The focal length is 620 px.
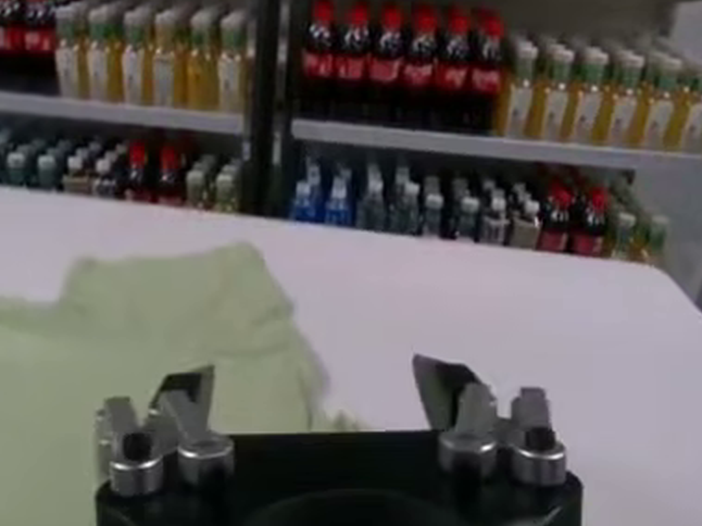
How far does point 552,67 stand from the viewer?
1.28 m

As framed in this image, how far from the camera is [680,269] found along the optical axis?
1478 millimetres

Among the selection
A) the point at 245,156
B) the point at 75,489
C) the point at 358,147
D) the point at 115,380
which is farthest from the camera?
the point at 358,147

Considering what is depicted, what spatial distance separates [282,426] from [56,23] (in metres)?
1.23

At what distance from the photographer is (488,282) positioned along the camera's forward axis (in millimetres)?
589

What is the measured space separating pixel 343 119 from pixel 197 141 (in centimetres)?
42.7

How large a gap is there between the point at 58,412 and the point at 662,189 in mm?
1509

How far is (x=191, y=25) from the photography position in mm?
1256

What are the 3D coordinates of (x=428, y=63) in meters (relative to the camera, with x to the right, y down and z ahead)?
(0.159, -0.416, 1.285)

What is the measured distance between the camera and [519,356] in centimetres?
48.6

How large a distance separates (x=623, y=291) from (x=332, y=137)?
2.730 ft

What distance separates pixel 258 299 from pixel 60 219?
0.25 m

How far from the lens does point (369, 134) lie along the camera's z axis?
1.31 metres

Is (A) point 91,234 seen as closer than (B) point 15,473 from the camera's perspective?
No

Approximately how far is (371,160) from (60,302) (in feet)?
3.75

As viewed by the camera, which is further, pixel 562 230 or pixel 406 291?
pixel 562 230

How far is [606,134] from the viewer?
1334 millimetres

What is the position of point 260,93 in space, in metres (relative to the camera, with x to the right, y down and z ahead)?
(-0.183, -0.337, 1.203)

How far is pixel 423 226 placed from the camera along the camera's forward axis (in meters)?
1.41

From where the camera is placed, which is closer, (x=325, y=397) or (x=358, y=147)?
(x=325, y=397)

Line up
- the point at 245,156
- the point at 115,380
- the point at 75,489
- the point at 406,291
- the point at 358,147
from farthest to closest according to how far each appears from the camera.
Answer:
the point at 358,147
the point at 245,156
the point at 406,291
the point at 115,380
the point at 75,489

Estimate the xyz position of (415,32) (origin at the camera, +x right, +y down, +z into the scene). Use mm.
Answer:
(132, -480, 1277)

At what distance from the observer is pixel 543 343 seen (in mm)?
507
